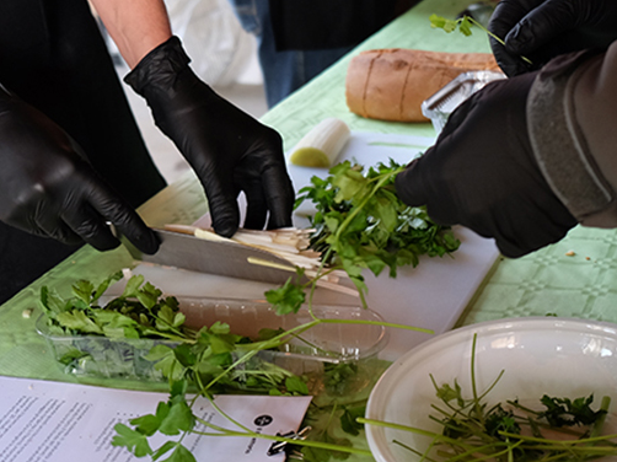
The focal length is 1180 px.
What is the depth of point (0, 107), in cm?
98.4
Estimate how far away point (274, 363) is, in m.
0.89
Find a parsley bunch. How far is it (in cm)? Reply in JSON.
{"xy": [187, 369], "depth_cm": 85.4}
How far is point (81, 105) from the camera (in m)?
1.28
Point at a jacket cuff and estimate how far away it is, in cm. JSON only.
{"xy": [569, 144], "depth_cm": 72.3}
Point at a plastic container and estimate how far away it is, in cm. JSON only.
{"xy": [245, 322], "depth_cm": 93.1}
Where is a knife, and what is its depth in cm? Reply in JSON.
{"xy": [219, 258], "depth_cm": 102.7}
